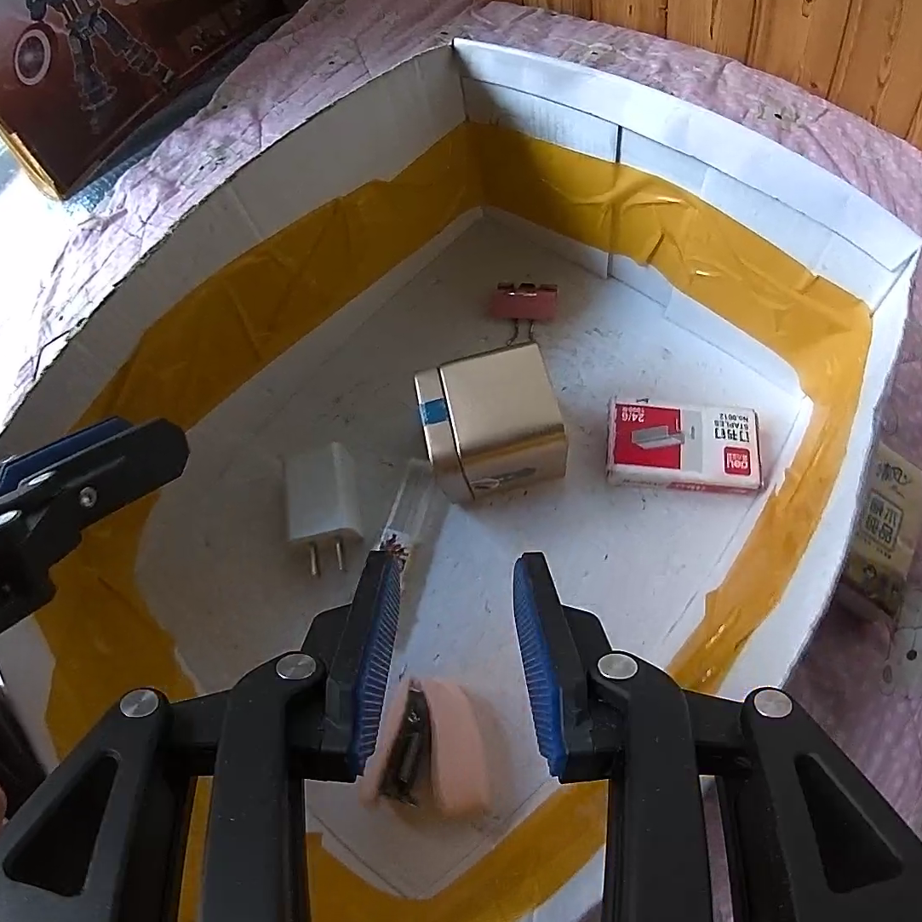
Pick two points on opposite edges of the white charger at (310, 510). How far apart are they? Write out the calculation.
Real size: about 3.3 cm
Edge pixels: (284, 514), (359, 504)
Size in pixels = sqrt((359 - 284)^2 + (514 - 504)^2) = 76 px
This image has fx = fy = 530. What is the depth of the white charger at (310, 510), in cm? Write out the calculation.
Depth = focal length * real size / size in pixels = 530 * 3.3 / 76 = 23.0 cm
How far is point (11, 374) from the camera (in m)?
0.33
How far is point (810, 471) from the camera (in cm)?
15.2
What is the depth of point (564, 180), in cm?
22.8
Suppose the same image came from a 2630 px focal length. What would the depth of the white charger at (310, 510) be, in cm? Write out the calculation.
Depth = focal length * real size / size in pixels = 2630 * 3.3 / 76 = 114.2 cm
